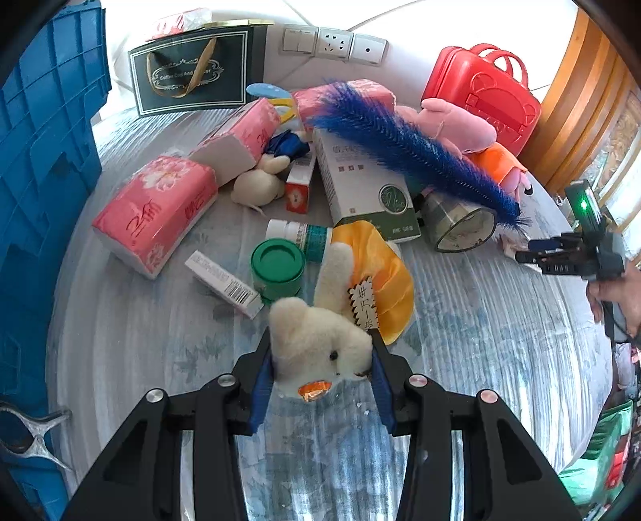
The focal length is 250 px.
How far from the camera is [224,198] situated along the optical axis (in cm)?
25.8

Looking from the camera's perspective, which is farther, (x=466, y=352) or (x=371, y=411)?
(x=466, y=352)

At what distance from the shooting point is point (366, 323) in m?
0.12

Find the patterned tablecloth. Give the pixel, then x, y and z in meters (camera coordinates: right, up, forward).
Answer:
(119,341), at (-0.178, -0.063, 0.160)

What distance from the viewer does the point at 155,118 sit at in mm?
362

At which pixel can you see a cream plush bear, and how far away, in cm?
[316, 344], 9.5 cm

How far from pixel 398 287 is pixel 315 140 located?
188 millimetres

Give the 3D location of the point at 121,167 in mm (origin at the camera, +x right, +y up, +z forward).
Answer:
(-315, 166, 271)

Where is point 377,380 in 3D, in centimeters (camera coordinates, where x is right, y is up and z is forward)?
(2.4, -4.4, 9.2)

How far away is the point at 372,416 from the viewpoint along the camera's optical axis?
0.557ft

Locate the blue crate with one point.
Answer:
(40, 160)

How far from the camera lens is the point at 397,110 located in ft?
0.98

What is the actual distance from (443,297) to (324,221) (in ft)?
0.50

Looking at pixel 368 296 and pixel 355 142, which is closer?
pixel 368 296

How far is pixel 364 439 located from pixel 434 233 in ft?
0.70

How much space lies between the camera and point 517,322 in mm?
234

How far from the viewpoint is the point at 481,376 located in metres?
0.20

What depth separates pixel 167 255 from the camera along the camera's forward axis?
0.649 feet

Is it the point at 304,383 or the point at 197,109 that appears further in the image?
the point at 197,109
